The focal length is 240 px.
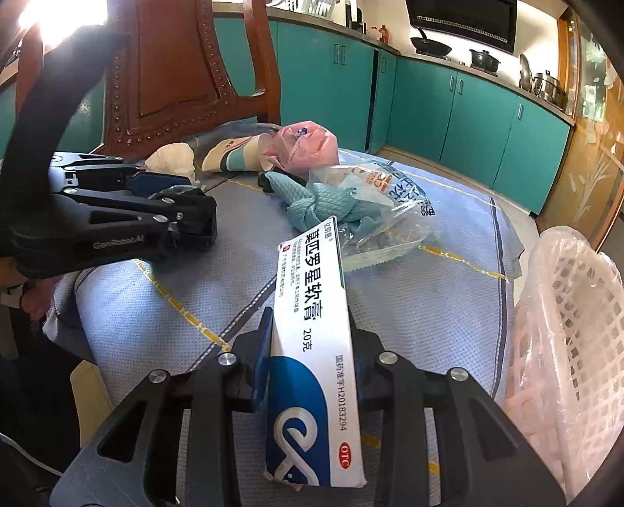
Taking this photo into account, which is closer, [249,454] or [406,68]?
[249,454]

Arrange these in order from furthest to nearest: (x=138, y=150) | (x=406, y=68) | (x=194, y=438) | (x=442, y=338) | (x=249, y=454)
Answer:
1. (x=406, y=68)
2. (x=138, y=150)
3. (x=442, y=338)
4. (x=249, y=454)
5. (x=194, y=438)

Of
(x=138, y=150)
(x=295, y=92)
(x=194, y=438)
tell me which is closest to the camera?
(x=194, y=438)

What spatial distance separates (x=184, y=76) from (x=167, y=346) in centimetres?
31.1

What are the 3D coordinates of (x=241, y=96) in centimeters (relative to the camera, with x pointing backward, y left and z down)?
(-29.8, 10.3, -23.8)

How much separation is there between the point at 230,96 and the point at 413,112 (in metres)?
1.488

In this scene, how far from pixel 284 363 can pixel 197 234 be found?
0.384 ft

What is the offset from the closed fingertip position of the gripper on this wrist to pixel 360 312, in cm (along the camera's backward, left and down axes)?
(-1.1, -3.0, 0.0)

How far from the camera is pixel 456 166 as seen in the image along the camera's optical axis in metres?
1.319

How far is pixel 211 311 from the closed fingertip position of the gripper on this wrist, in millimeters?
65

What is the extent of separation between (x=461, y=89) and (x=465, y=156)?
45.8 centimetres

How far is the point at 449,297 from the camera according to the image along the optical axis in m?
0.144

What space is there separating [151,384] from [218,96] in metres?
0.348

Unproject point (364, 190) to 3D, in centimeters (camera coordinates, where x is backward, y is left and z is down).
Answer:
(-17.3, -4.1, -4.7)

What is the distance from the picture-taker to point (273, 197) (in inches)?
9.82

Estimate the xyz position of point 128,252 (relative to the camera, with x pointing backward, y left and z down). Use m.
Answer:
(-0.081, 0.077, 0.000)

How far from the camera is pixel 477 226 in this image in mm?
208

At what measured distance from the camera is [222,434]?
4.5 centimetres

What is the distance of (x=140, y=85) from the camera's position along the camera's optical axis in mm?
173

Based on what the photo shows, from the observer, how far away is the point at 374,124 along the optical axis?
1.271 metres

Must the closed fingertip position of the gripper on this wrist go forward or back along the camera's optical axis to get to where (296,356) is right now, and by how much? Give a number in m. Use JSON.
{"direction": "back", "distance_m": 0.041}

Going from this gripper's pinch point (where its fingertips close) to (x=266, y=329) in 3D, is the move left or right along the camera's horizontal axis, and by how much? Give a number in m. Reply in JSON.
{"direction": "left", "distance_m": 0.020}

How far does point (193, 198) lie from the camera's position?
0.141m

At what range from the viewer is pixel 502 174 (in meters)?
1.114

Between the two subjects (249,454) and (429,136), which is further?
(429,136)

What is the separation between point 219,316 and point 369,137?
4.724 ft
